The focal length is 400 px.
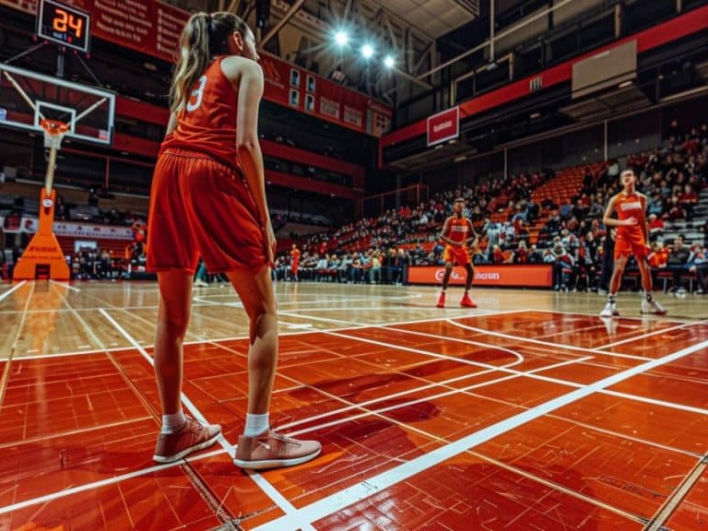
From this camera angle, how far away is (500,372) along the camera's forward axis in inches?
91.5

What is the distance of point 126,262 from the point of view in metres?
22.4

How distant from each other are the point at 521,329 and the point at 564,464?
9.69 feet

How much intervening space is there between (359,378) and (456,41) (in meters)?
26.1

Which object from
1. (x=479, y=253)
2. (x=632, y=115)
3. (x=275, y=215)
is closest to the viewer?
(x=479, y=253)

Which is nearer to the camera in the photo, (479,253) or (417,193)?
(479,253)

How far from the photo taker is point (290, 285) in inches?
680

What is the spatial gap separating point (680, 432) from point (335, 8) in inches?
946

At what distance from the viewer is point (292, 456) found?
127 cm

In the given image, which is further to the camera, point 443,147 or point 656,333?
point 443,147

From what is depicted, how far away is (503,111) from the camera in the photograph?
20644 millimetres

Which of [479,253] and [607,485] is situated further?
[479,253]

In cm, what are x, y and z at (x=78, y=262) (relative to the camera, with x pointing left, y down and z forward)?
(1406, -16, 2084)

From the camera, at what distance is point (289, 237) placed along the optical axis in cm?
3182

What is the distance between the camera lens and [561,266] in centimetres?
1207

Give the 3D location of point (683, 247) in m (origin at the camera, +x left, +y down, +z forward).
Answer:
(-9.11, -0.49, 10.98)

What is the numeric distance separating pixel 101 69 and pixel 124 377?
91.3ft

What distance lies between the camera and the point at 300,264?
84.7 ft

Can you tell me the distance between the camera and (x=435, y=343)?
328 centimetres

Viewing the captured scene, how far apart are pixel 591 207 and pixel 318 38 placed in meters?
16.6

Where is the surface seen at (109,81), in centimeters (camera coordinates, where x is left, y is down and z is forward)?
(1423, -1070, 2369)

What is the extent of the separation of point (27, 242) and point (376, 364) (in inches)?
1083

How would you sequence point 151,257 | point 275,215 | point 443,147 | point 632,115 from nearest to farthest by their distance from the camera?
1. point 151,257
2. point 632,115
3. point 443,147
4. point 275,215
